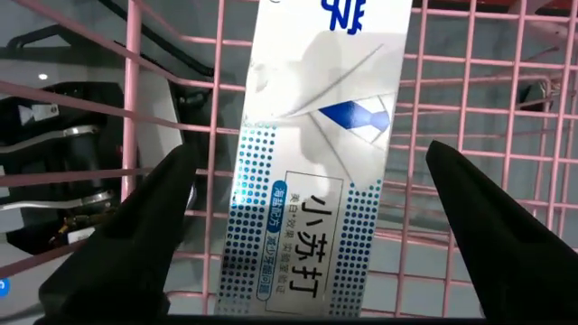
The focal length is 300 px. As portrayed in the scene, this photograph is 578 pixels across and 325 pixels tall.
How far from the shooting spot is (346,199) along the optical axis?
113 mm

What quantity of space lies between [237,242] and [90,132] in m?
0.63

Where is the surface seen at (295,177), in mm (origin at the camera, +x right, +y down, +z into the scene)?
(5, 4, 112)

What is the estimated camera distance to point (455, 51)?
70.2 cm

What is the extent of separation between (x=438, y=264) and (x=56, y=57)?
3.195 ft

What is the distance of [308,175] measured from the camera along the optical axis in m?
0.11

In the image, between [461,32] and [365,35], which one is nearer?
[365,35]

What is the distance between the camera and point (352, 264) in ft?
0.37

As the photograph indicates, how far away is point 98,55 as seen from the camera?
57.4 cm

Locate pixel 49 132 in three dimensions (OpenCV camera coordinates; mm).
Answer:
(-487, -77, 618)

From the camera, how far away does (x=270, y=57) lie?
11.3 centimetres

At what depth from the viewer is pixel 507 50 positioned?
0.69 meters

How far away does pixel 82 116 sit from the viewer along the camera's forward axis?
606 millimetres

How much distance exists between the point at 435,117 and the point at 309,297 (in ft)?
2.37

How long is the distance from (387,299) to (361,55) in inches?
30.92

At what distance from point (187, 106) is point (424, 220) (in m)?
0.61

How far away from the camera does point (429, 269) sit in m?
0.74

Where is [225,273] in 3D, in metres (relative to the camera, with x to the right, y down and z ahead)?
(-0.022, 0.039, 0.111)

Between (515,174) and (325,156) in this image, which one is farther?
(515,174)

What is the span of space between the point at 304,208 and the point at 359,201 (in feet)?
0.07
